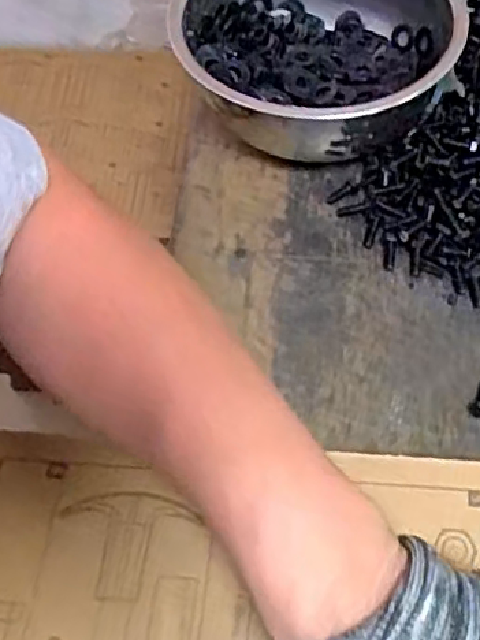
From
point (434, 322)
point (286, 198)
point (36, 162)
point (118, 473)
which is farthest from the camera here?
point (286, 198)

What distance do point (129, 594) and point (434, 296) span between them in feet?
0.689

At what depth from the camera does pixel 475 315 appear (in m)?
0.401

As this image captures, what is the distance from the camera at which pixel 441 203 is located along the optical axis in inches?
16.38

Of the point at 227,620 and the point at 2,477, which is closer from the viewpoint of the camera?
the point at 227,620

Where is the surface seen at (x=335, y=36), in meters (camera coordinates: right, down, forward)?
(0.066, -0.196, 0.507)

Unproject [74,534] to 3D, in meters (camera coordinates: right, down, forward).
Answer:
(-0.067, 0.088, 0.340)

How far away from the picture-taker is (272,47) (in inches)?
18.40

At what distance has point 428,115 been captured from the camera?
44.7 cm

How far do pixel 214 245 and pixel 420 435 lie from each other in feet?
0.513

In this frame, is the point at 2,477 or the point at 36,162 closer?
the point at 36,162

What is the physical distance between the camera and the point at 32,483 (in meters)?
0.351

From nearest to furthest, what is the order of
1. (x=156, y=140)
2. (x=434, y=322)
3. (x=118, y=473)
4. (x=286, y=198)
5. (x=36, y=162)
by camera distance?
(x=36, y=162) < (x=118, y=473) < (x=434, y=322) < (x=286, y=198) < (x=156, y=140)

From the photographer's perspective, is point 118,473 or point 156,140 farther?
point 156,140

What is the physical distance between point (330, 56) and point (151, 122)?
495mm

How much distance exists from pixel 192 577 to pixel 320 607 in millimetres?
98

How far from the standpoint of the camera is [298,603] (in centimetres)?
24.6

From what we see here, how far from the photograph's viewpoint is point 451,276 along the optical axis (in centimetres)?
41.1

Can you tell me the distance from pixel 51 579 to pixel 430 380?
0.194 metres

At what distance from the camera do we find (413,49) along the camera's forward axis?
0.478 metres

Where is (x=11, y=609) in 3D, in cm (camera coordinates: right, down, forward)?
(-8.8, 11.3, 32.9)

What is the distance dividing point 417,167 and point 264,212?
0.095 m

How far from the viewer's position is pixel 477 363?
1.276 feet
